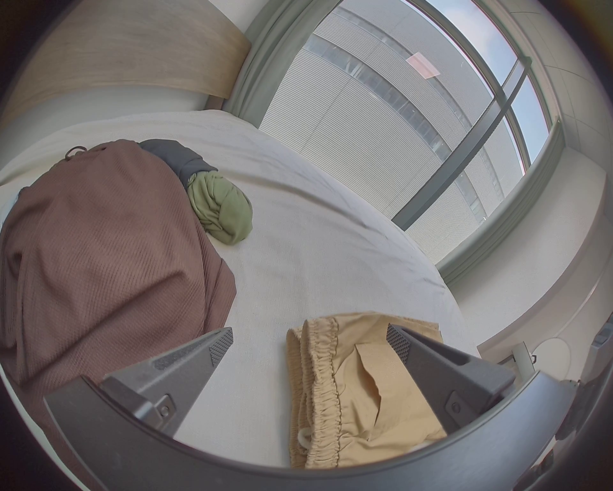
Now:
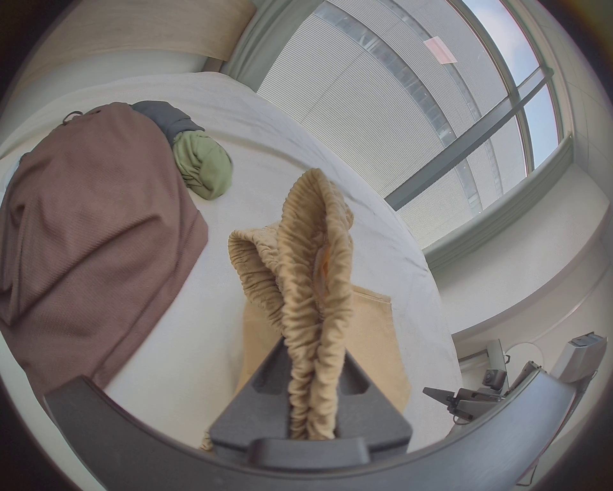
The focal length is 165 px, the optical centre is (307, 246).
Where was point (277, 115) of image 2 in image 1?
[281, 150]
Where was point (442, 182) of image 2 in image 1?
[445, 195]
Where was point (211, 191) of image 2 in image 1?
[233, 236]
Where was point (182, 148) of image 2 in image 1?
[198, 191]
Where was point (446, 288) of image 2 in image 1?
[464, 301]
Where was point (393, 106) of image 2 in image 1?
[389, 129]
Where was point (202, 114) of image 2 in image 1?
[212, 153]
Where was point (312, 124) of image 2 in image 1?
[314, 156]
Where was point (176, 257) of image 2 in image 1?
[204, 315]
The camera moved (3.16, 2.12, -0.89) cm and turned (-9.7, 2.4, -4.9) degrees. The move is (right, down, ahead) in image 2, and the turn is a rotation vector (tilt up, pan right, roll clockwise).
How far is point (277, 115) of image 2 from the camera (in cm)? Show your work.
In image 1: (281, 150)
Lens distortion: too large to triangulate
Depth by eye ≈ 67.4 cm
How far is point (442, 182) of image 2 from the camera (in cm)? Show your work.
In image 1: (445, 195)
Lens distortion: too large to triangulate
Depth by eye ≈ 109.0 cm
